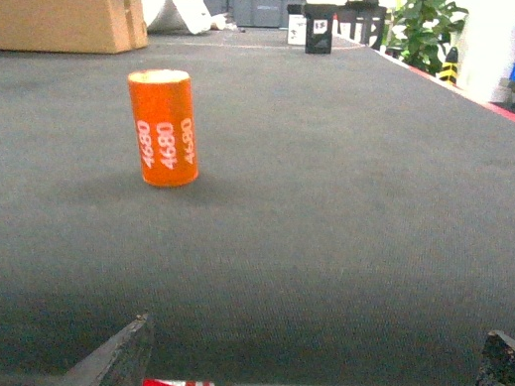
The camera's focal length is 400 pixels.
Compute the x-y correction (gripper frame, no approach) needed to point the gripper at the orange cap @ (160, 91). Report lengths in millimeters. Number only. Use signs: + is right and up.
[-87, 21]
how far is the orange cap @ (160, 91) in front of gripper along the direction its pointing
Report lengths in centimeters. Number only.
22.0
